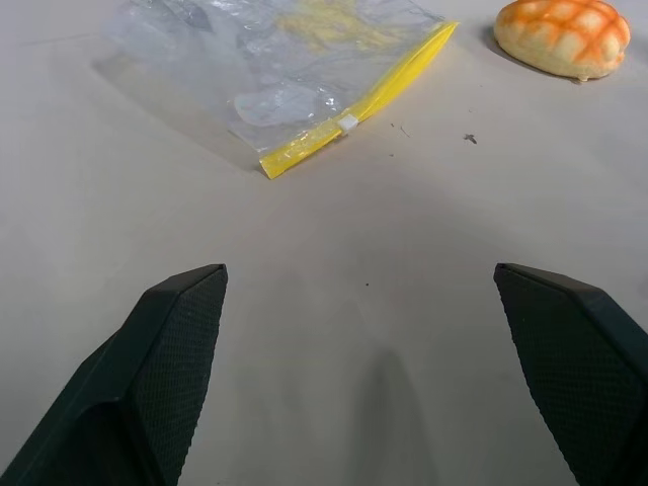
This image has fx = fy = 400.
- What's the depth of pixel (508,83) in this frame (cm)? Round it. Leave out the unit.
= 26
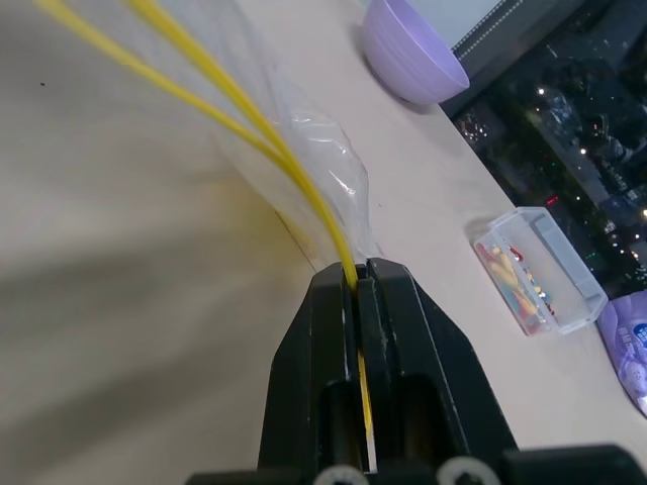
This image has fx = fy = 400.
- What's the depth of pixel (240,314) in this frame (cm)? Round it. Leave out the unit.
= 14
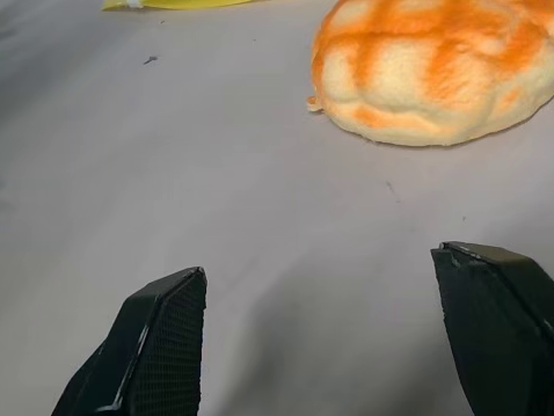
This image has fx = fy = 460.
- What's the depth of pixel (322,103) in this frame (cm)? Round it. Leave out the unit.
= 18
